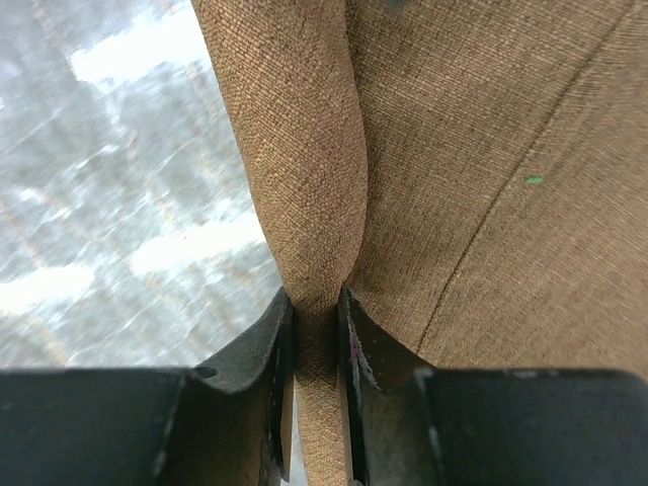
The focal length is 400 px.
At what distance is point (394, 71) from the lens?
12.5 cm

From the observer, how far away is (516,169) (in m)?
0.136

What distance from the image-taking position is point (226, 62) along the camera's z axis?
0.325ft

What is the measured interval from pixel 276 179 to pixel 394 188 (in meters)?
0.049

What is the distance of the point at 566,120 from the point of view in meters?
0.131

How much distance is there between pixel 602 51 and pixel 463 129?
0.157 ft

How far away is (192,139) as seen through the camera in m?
0.137

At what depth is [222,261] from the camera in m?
0.153

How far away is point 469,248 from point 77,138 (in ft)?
0.479

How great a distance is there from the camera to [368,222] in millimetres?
142

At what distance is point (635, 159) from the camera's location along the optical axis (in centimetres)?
13.6

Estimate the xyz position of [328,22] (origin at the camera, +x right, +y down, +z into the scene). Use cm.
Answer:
(0.2, -5.8, 10.3)

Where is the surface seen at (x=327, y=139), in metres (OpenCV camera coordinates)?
(0.001, -0.028, 0.105)

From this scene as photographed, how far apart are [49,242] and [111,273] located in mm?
26

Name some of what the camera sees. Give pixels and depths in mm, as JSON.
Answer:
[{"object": "cloth", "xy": [316, 334], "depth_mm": 125}]

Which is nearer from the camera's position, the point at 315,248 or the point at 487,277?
the point at 315,248

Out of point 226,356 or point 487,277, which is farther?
point 487,277

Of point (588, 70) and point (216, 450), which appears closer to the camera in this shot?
point (216, 450)
